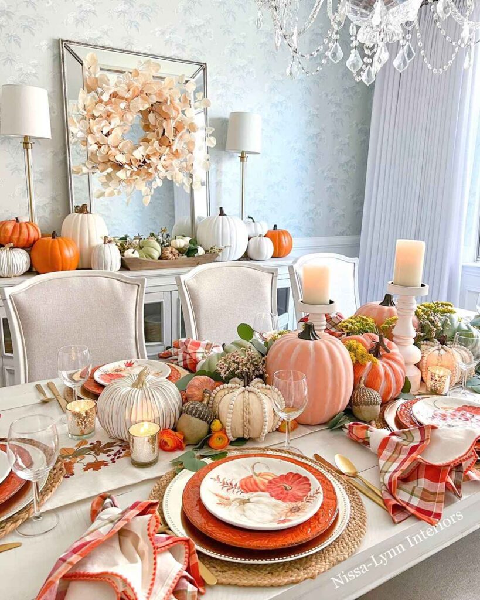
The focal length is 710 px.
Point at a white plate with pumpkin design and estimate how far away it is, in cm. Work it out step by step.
Position in the image: (261, 494)
Opposite edges: (200, 490), (322, 496)
Size in the image = √((322 − 200)² + (496 − 490)²) = 122 px
Actual size ≈ 22.9 cm
Depth = focal length × actual size ÷ size in the image = 710 × 22.9 ÷ 122 = 133.3 cm
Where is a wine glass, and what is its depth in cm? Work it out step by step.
Position in the image: (33, 464)
Opposite edges: (30, 415), (38, 534)
Size in the image = √((38 − 30)² + (534 − 415)²) = 119 px
Actual size ≈ 21.2 cm
Depth = focal length × actual size ÷ size in the image = 710 × 21.2 ÷ 119 = 126.5 cm
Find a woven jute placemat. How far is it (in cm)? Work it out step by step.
Position in the image: (289, 567)
Opposite edges: (163, 522), (360, 542)
Size in the image = √((360 − 163)² + (542 − 522)²) = 198 px
Actual size ≈ 33.0 cm
Depth = focal length × actual size ÷ size in the image = 710 × 33.0 ÷ 198 = 118.3 cm
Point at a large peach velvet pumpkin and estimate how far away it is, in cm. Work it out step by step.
Position in the image: (316, 371)
Opposite edges: (292, 333), (340, 410)
Size in the image = √((340 − 292)² + (410 − 333)²) = 91 px
Actual size ≈ 21.0 cm
Depth = focal length × actual size ÷ size in the image = 710 × 21.0 ÷ 91 = 163.8 cm
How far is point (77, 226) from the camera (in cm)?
330.3
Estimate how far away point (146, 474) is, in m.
1.424
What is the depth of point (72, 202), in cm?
347.4
